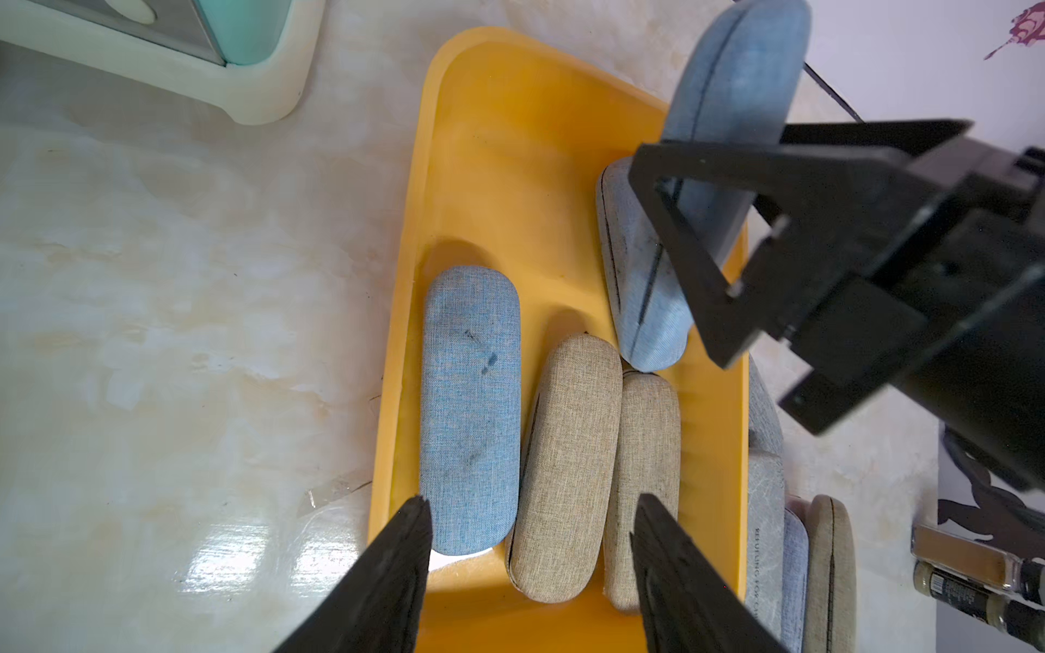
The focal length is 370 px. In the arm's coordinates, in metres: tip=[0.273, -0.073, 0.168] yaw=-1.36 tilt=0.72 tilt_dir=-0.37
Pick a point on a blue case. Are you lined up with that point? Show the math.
Blue case: at (469, 407)
Going straight down, the gripper lands at: (431, 437)
Offset right in the image ≈ 0.021 m
Offset up in the image ≈ 0.015 m
Image right, in the arm's axes = (cos(yaw), sin(yaw)) = (cos(-1.36), sin(-1.36)) = (0.209, -0.978)
Image up, in the arm's axes = (-sin(yaw), cos(yaw)) = (0.978, 0.209)
Move = offset right × image right + offset up × image up = 0.021 × (0.209, -0.978) + 0.015 × (0.978, 0.209) = (0.019, -0.017) m
Target = tip + move = (0.273, -0.073) + (0.019, -0.017) = (0.292, -0.090) m
Distance to move = √(0.019² + (-0.017)²) = 0.025 m
Lined up (within 0.02 m)? 0.025 ≥ 0.02, so no
